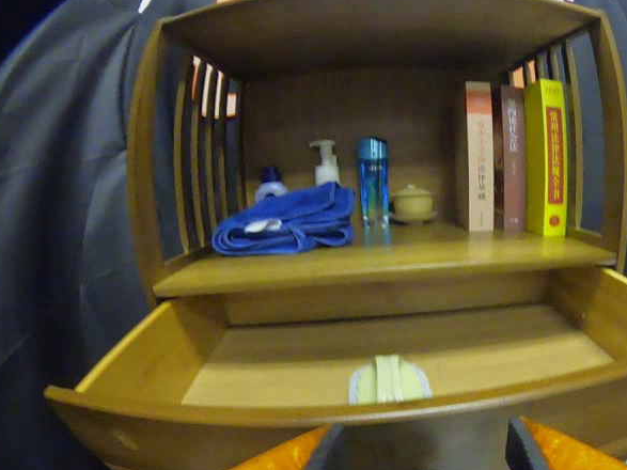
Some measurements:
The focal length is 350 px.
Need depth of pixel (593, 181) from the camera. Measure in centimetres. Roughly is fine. Measured from the camera, pixel (593, 181) is 71 cm away.
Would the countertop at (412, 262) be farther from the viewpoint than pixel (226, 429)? Yes.
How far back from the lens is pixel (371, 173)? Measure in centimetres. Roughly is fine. From the lens, pixel (371, 173) is about 64 cm away.
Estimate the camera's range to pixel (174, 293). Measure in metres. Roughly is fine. Pixel (174, 293) has a depth from the camera of 0.39 m.
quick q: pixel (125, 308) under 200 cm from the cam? Yes.
